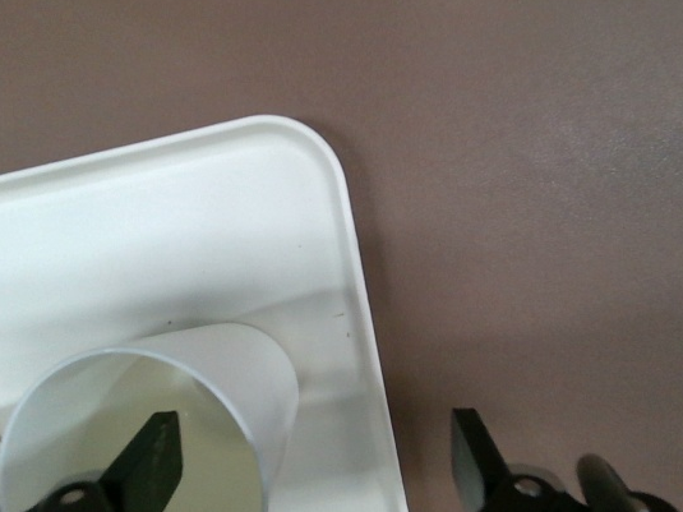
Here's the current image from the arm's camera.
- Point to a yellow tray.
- I can't answer that: there isn't a yellow tray in the photo.
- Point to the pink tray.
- I don't see any pink tray in this image.
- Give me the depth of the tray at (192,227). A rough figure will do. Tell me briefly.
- About 21 centimetres.
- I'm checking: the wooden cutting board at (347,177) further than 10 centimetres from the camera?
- I'd need a view that shows the wooden cutting board, and this one doesn't.
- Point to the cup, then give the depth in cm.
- (90,411), 17 centimetres
